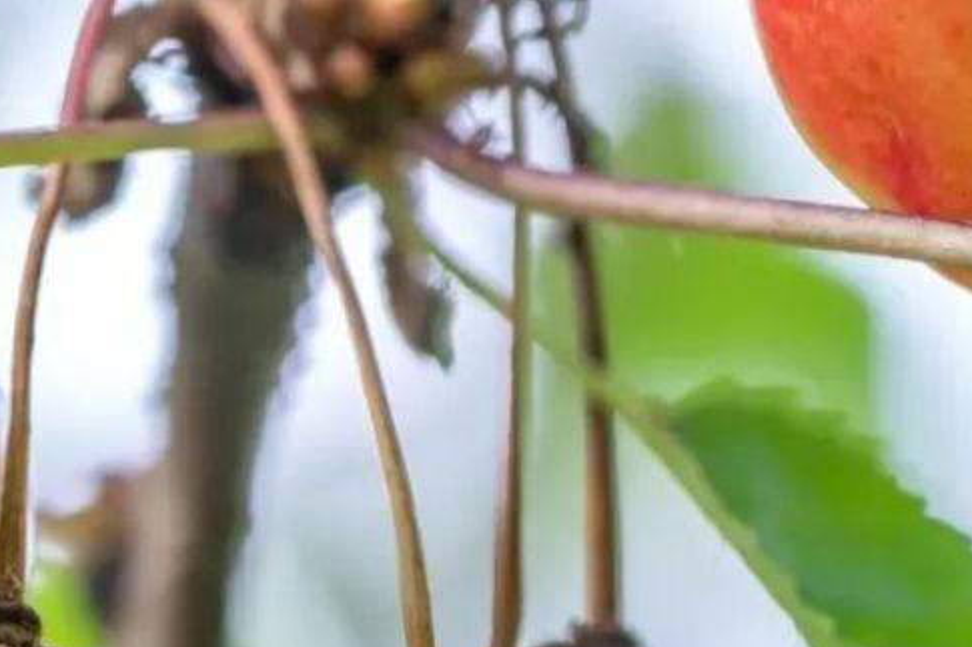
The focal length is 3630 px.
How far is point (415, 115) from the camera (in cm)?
13.7
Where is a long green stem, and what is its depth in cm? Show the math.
Position in the image: (534, 325)
Opposite edges: (381, 197), (666, 435)
Size in the image = √((666 − 381)² + (435 − 197)²) = 371 px
Real size ≈ 1.4 cm
Distance from the camera = focal length × real size / size in the image = 3630 × 1.4 / 371 = 13.7 cm
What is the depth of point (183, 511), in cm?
15.9
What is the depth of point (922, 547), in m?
0.132
